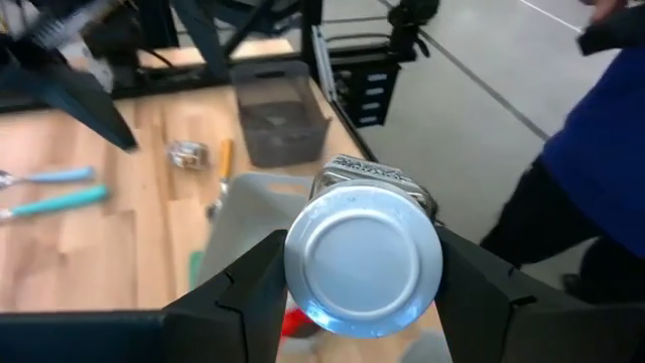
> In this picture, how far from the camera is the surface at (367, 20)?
10.1 ft
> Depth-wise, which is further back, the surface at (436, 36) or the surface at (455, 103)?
the surface at (436, 36)
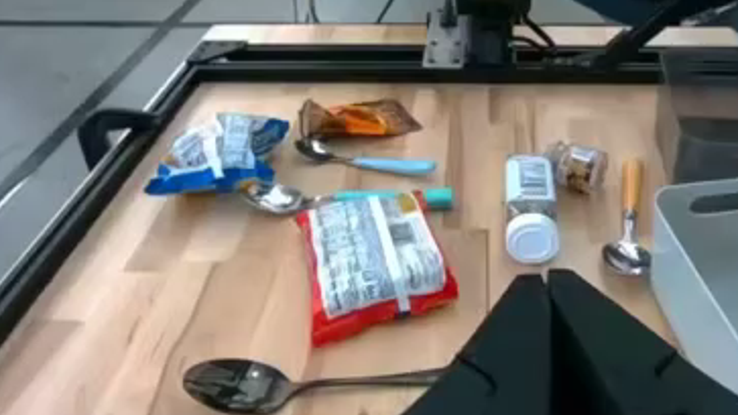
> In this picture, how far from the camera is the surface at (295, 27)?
3.1 ft
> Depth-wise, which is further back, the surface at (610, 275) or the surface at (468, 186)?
the surface at (468, 186)
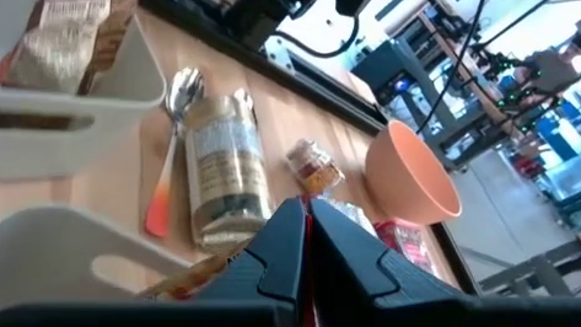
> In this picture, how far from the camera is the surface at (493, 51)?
12.3 ft
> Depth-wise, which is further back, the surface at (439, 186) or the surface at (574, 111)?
the surface at (574, 111)
